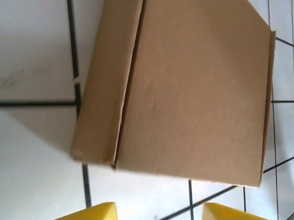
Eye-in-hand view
> Is the box located at (x=195, y=93) at a distance of less than 3.1cm from the tips of the gripper fingers? Return JSON.
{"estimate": false}
